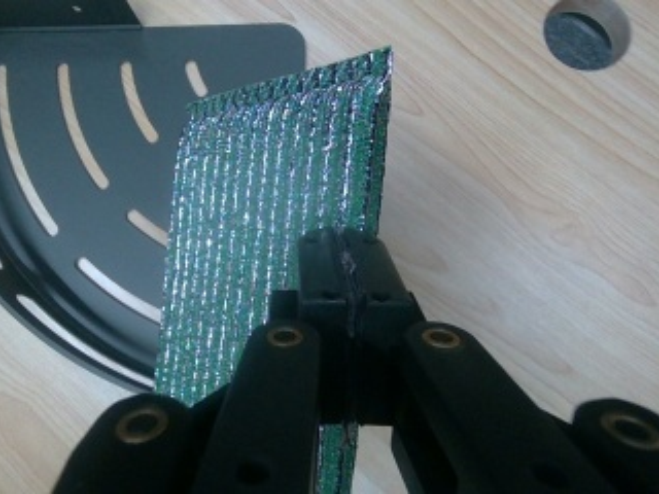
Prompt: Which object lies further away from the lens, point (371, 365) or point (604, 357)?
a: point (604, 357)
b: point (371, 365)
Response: a

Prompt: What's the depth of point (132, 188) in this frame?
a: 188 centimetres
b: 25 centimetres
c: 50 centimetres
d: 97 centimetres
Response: b

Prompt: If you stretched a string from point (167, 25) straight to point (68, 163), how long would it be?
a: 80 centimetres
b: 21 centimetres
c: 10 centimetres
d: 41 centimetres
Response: c

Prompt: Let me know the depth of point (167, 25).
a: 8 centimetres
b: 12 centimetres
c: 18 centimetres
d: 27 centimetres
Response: d

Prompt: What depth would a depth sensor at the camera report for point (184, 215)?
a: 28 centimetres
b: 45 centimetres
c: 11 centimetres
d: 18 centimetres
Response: d

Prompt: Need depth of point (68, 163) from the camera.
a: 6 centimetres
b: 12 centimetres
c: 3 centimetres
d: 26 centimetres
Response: d

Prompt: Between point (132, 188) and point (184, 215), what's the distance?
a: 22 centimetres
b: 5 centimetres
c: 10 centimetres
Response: c

